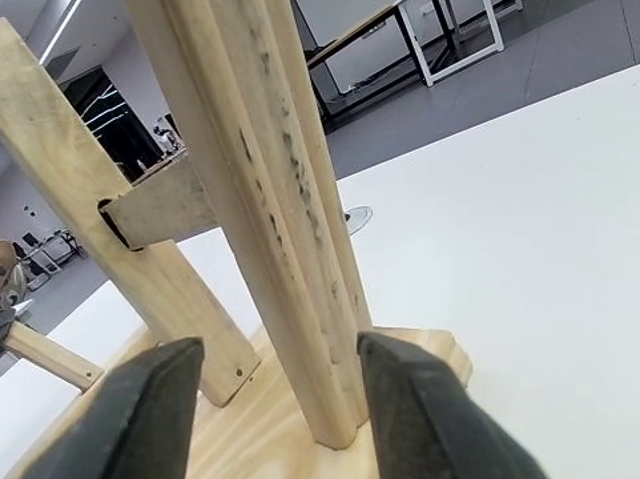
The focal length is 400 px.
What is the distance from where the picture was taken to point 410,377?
70 millimetres

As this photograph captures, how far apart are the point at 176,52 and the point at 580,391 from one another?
0.185 m

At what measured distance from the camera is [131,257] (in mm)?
218

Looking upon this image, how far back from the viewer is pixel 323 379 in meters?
0.140

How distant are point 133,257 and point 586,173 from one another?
0.289 metres

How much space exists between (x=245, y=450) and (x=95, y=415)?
13.5 centimetres

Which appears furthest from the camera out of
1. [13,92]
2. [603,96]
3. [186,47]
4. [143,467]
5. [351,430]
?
[603,96]

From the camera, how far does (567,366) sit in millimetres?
173

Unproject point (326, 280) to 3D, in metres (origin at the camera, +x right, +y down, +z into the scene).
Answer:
(0.002, 0.014, 0.139)

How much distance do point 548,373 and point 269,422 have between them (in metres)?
0.127

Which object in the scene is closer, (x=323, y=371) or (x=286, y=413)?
(x=323, y=371)

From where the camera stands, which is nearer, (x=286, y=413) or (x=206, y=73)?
(x=206, y=73)

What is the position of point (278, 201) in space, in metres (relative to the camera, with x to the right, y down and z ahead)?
(-0.013, -0.011, 0.127)

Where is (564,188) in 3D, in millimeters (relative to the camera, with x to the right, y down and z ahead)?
(160, -32, 284)

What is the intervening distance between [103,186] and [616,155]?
0.319 m

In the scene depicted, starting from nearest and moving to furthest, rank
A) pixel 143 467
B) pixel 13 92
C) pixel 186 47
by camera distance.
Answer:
1. pixel 143 467
2. pixel 186 47
3. pixel 13 92

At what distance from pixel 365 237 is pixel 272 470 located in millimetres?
252

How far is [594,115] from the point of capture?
0.345 m

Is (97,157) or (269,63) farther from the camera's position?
(97,157)

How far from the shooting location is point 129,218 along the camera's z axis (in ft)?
0.662

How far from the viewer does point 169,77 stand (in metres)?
0.112

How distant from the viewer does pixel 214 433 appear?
0.652 feet

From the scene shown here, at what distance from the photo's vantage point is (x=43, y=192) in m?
0.208
